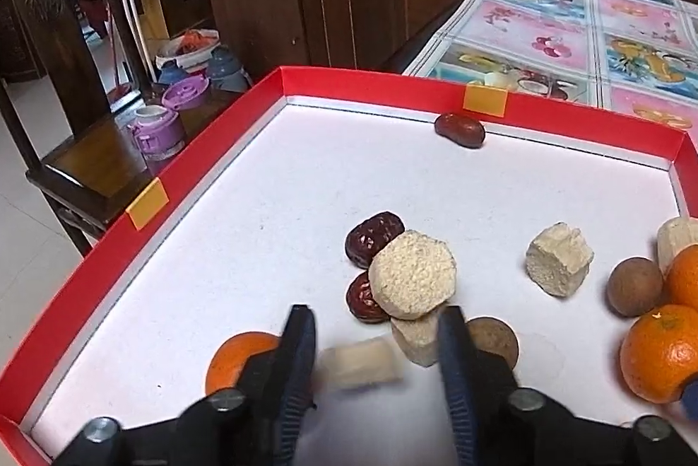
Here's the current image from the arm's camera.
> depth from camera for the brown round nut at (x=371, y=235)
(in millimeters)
~172 mm
